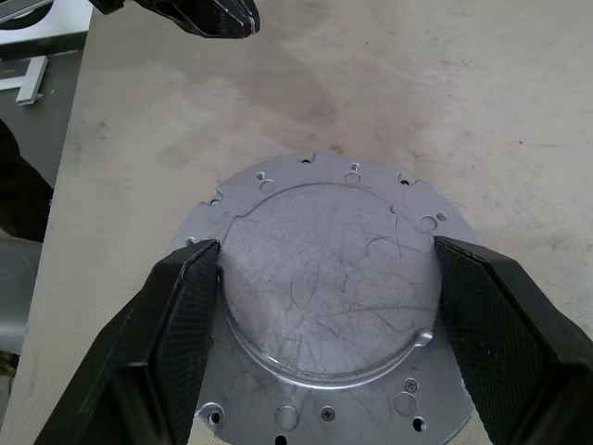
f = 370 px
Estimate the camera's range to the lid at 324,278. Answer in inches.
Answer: Roughly 3.7 inches.
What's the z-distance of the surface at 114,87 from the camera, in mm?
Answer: Roughly 202 millimetres.
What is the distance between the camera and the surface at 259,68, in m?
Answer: Roughly 0.202 metres.
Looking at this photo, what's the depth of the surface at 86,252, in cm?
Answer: Roughly 14.8 centimetres.
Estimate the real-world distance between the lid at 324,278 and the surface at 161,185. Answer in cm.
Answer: Roughly 10.2 centimetres.
